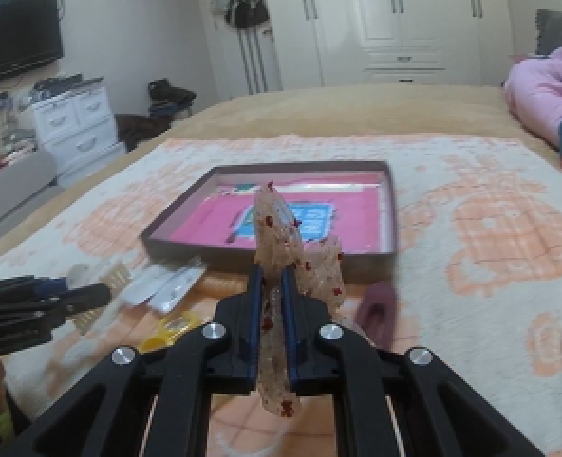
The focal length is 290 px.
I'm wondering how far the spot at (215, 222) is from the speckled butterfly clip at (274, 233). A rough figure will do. Approximately 31 cm.
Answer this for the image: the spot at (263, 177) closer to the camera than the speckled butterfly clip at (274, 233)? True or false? False.
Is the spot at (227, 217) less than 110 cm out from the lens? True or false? True.
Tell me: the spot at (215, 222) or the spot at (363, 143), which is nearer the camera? The spot at (215, 222) is closer.
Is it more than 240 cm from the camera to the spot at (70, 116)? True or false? False.
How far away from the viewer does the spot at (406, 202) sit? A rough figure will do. About 38 cm.
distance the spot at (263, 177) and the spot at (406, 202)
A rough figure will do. Close to 24 cm.
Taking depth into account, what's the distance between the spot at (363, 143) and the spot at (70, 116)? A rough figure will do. Roughly 153 cm in a straight line.
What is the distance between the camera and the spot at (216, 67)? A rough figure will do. The spot at (216, 67) sits about 311 cm away.
